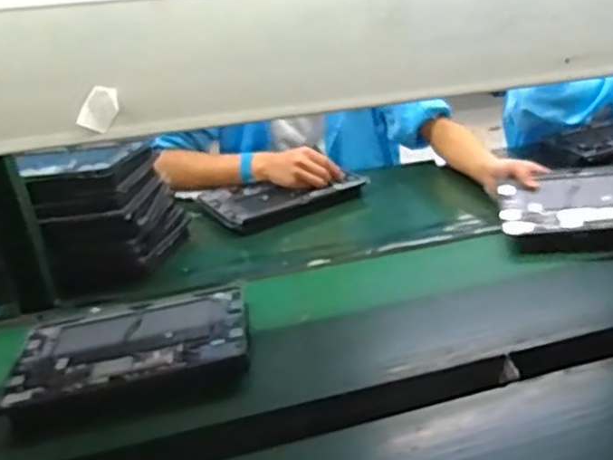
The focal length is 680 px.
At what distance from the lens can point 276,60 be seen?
261 millimetres

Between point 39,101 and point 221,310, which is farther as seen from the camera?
point 221,310

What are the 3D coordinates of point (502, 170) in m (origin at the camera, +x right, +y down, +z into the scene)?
(0.332, -0.101, 1.096)

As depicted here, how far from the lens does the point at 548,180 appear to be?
3.450 ft

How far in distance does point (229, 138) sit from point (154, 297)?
48.4 centimetres

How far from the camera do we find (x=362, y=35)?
259 mm

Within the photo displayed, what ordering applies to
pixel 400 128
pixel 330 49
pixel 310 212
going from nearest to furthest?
pixel 330 49
pixel 310 212
pixel 400 128

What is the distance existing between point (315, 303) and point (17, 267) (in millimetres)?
394

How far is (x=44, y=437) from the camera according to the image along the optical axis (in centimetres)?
83.7

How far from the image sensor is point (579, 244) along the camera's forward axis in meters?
0.953

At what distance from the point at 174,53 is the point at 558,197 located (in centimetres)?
89.2

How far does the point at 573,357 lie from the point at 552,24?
1.883 ft

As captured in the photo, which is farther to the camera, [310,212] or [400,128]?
[400,128]

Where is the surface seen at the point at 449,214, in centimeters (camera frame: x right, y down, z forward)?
(27.5, -3.1, 125.9)

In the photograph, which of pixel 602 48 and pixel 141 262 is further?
pixel 141 262

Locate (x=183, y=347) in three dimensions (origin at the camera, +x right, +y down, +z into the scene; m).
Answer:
(-0.132, 0.136, 0.868)

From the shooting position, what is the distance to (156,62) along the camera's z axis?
25.7 cm

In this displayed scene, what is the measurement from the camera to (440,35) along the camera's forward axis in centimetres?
26.0

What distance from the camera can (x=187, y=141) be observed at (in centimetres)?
133.9

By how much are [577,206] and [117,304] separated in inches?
26.43

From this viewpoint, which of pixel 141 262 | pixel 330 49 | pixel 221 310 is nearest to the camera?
pixel 330 49

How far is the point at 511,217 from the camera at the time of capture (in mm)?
1012

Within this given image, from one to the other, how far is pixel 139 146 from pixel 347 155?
1.546 ft
